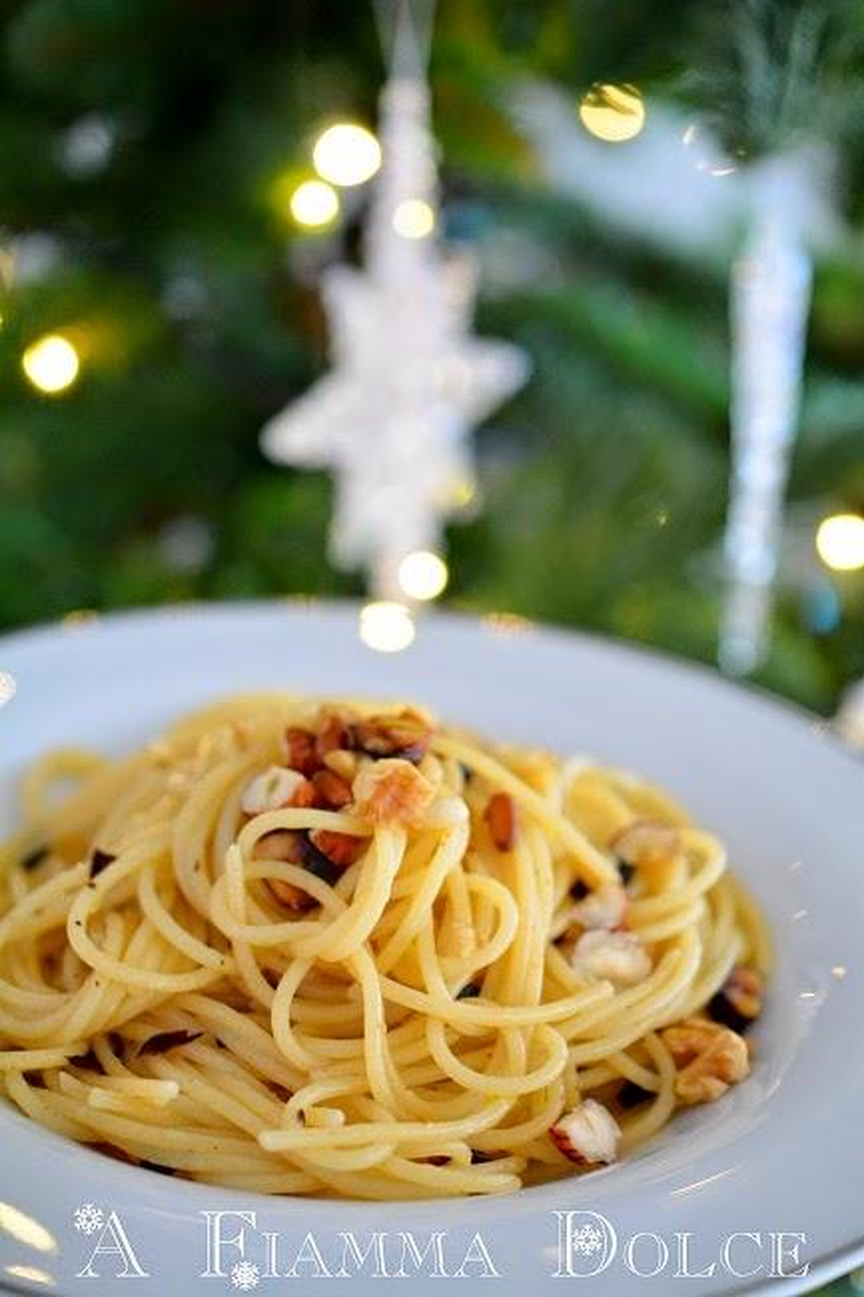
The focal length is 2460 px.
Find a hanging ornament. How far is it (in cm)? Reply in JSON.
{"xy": [763, 408], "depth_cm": 54.9}
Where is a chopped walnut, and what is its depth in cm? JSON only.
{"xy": [705, 1058], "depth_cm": 40.9}
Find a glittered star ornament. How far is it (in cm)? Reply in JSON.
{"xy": [398, 366], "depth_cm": 55.5}
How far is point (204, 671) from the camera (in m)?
0.486
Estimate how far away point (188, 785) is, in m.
0.437
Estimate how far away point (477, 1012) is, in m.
0.414
